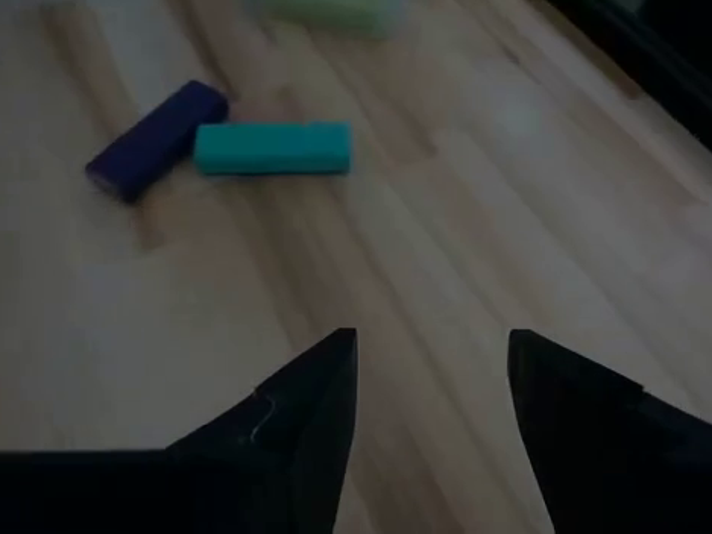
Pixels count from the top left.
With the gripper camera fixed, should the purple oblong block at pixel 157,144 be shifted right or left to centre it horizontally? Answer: Right.
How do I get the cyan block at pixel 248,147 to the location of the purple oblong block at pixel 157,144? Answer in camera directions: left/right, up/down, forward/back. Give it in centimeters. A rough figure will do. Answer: Left by 4 centimetres / up by 0 centimetres / back by 0 centimetres.
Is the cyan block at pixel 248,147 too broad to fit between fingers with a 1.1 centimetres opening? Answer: Yes.
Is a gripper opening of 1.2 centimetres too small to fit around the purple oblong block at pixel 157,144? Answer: Yes.
